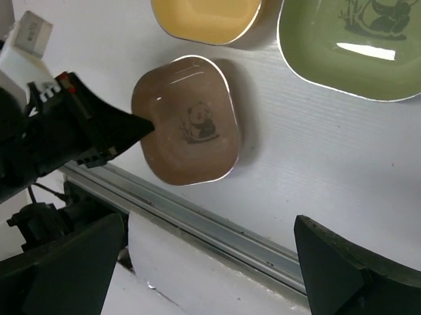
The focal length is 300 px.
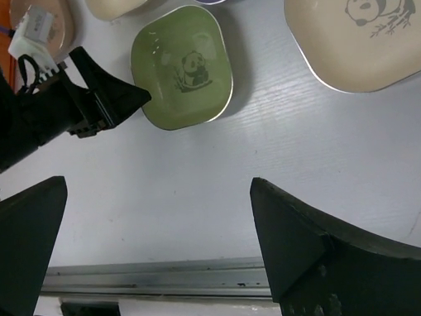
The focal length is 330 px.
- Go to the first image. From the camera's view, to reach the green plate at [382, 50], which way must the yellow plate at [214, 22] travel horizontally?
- Right
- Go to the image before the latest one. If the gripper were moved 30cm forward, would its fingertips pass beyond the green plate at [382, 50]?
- Yes
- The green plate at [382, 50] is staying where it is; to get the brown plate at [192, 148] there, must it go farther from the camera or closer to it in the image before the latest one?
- Closer
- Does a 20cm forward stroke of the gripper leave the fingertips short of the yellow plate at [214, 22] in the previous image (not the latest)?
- Yes
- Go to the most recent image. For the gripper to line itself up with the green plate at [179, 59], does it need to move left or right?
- Right
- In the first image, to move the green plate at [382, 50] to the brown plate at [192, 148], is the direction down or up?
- Down
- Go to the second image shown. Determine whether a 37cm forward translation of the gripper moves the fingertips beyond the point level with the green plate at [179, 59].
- Yes
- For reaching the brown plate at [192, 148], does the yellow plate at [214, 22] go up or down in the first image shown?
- Down
